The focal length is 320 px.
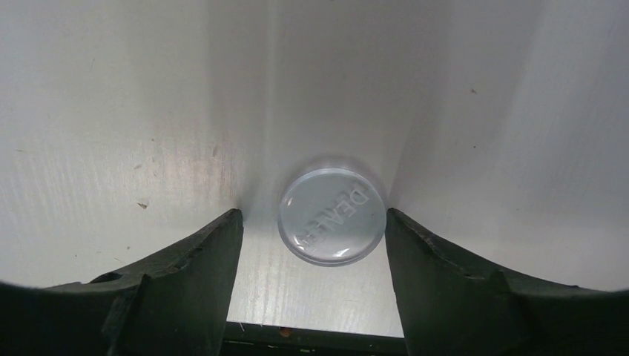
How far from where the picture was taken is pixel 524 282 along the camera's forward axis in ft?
0.227

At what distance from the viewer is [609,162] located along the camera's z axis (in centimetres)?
13.8

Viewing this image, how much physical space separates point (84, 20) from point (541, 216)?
0.210 meters

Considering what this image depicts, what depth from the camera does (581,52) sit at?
121mm

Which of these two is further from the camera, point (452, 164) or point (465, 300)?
point (452, 164)

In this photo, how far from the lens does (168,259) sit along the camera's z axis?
3.38 inches

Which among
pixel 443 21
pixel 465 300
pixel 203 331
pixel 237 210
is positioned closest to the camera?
pixel 465 300

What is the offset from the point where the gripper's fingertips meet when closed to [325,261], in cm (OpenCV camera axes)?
(0.6, 2.4, 0.9)

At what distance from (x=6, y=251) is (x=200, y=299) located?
0.143 m

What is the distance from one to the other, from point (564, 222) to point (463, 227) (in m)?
0.048

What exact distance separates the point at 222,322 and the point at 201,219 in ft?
0.179

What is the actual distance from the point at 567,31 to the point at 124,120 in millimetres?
178

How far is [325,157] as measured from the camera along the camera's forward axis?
14.0cm

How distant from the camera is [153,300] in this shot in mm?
65

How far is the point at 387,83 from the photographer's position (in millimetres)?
126

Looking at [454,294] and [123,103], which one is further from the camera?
[123,103]

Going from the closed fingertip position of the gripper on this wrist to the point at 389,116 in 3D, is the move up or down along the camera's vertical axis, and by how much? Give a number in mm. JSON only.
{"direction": "up", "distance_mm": 42}

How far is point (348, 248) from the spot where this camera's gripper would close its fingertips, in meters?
0.025

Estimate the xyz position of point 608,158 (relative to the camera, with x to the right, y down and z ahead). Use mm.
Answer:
(127, -9, 138)

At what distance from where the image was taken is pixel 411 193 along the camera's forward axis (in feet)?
0.477

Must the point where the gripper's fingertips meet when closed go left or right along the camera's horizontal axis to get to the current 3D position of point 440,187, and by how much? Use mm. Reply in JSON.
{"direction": "right", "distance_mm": 57}

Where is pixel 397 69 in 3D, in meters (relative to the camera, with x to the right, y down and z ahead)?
(0.031, -0.042, 0.124)

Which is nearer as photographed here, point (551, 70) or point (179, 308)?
point (179, 308)

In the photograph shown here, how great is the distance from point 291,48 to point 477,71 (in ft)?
0.240

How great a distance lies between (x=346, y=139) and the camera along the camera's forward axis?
13.6 centimetres

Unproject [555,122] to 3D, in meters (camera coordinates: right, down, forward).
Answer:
(0.099, -0.023, 0.132)

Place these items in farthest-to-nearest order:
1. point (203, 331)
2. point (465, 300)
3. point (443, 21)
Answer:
point (443, 21) → point (203, 331) → point (465, 300)
